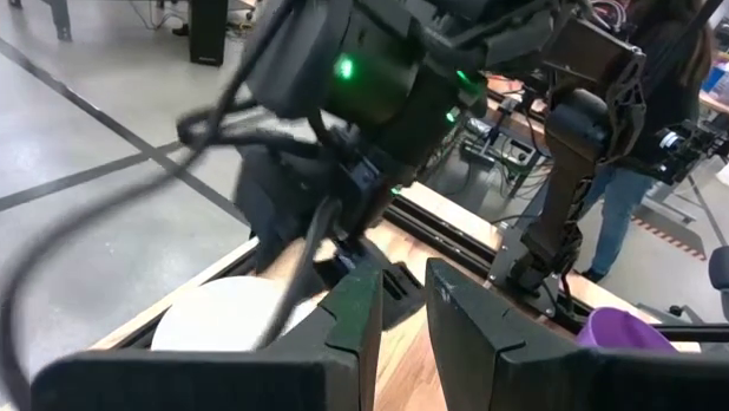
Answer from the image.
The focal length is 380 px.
Q1. How much distance separates the camera from point (622, 371), in inches?
A1. 1.4 inches.

Q2. In three-dimensional space, how far apart are point (622, 371) and point (124, 118), in inches?
A2. 106.2 inches.

Q3. depth from camera for point (23, 95)
Answer in inches.
A3. 84.8 inches.

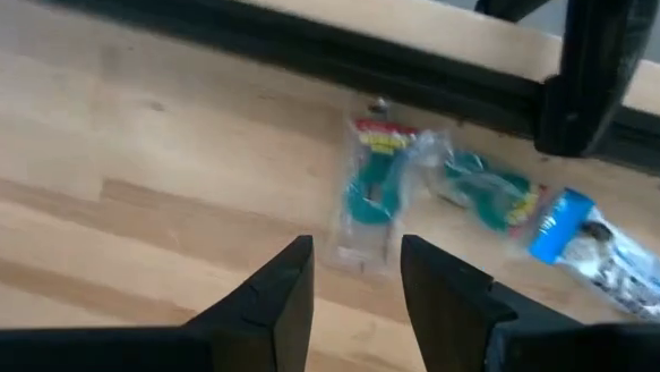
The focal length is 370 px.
Q4. How much distance separates the camera from point (451, 188), in inches?
A4. 6.4 inches.

Q5. In three-dimensional space, how far apart are point (599, 20) and point (582, 123), in inches?
A5. 1.3 inches.

Q6. depth from camera for point (588, 233)
Answer in inches.
A6. 6.1 inches.

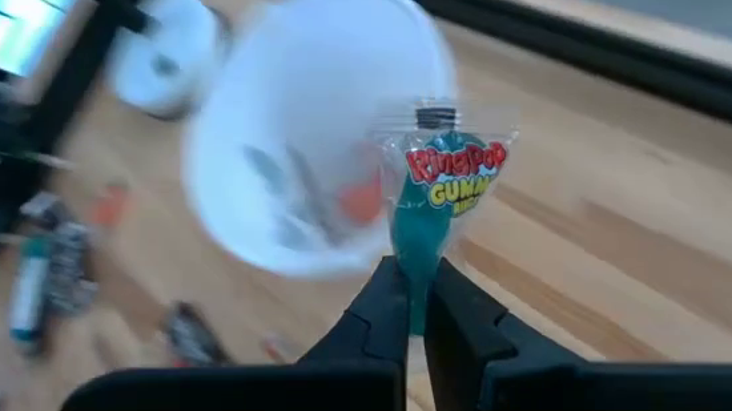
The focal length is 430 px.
Q7. How much distance separates the camera from point (167, 39), in inches?
A7. 16.8 inches.

Q8. In three-dimensional space, how far apart are point (160, 116) and point (167, 39), in inches?
A8. 3.0 inches.

Q9. depth from camera for point (160, 116)
Answer in inches.
A9. 17.3 inches.

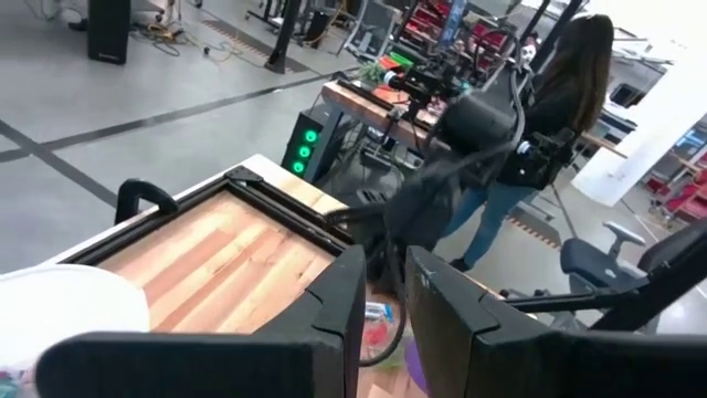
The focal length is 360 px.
Q10. How much distance separates the camera from point (677, 66), in inches?
A10. 156.7 inches.

Q11. In three-dimensional space, how far apart are point (493, 287) and point (467, 125), in inches?
A11. 91.0 inches.

Q12. depth from camera for point (587, 230)
Answer in inches.
A12. 155.7 inches.

